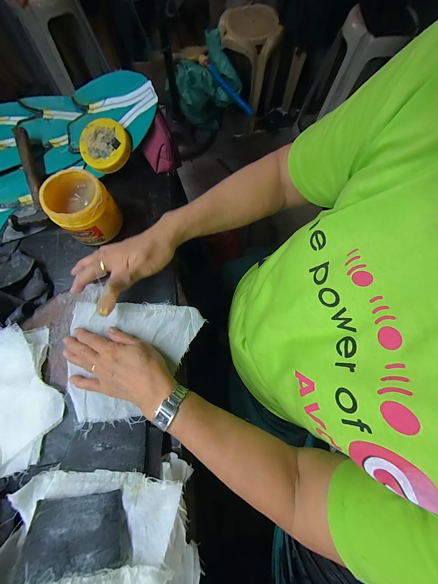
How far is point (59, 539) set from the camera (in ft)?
0.774

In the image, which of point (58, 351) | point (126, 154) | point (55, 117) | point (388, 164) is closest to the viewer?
point (388, 164)

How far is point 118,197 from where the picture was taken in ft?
1.374

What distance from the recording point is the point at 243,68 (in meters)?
1.143

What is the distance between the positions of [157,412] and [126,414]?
0.250 ft

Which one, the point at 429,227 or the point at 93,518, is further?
the point at 93,518

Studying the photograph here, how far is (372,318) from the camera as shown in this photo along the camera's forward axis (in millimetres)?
183

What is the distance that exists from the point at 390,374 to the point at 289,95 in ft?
5.863

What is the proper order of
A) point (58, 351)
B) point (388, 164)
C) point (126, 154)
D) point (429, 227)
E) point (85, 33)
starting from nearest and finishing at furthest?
point (429, 227) → point (388, 164) → point (58, 351) → point (126, 154) → point (85, 33)

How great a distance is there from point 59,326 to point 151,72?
1548 millimetres

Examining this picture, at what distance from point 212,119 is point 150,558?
1.755 m

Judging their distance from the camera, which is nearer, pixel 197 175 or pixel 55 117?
pixel 55 117

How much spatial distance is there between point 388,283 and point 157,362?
0.267 metres

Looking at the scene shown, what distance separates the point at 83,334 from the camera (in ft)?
1.043

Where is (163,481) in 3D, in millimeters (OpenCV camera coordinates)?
(-67, 228, 259)

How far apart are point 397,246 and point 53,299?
0.445 m

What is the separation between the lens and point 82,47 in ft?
3.877

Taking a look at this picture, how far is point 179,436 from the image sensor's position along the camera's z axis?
0.858ft

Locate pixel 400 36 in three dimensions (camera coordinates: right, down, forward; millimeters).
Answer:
(670, -944, 793)

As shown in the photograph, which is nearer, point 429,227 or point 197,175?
point 429,227

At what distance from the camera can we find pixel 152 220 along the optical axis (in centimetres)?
41.2

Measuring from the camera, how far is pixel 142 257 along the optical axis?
279mm

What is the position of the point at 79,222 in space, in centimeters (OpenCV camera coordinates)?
(-21.3, -10.5, 32.7)
